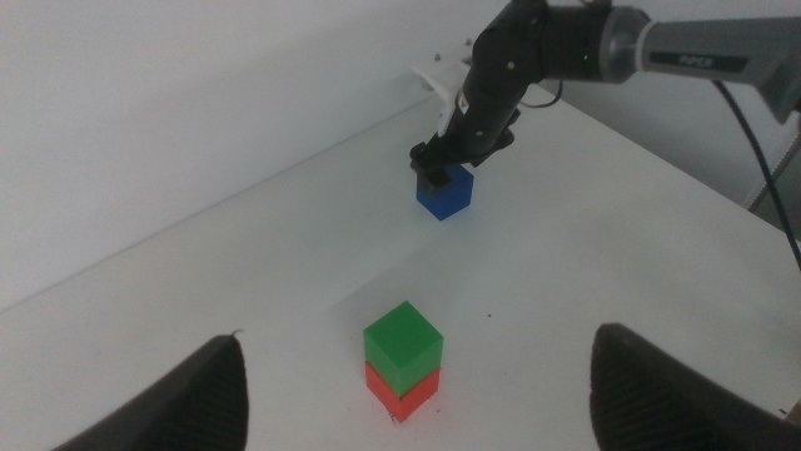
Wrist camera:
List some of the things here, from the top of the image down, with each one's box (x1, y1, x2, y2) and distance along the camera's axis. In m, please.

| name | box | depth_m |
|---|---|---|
| green cube | [364, 301, 443, 397] | 0.472 |
| red cube | [365, 362, 441, 422] | 0.521 |

